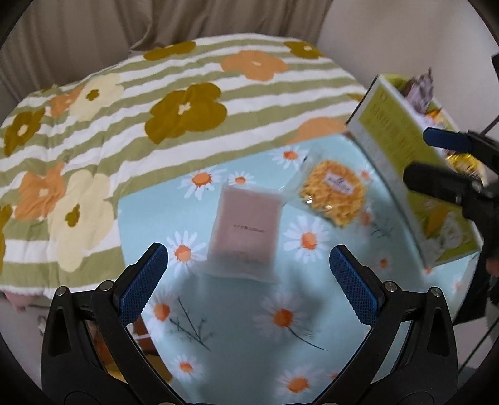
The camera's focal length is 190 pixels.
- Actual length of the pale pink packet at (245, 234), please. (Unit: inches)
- 3.9 inches
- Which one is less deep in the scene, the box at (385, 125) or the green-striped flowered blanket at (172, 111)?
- the box
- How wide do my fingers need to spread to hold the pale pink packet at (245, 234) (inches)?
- 2.7 inches
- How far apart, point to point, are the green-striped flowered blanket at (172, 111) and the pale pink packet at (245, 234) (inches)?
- 20.5 inches
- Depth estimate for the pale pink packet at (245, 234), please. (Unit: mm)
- 187 millimetres
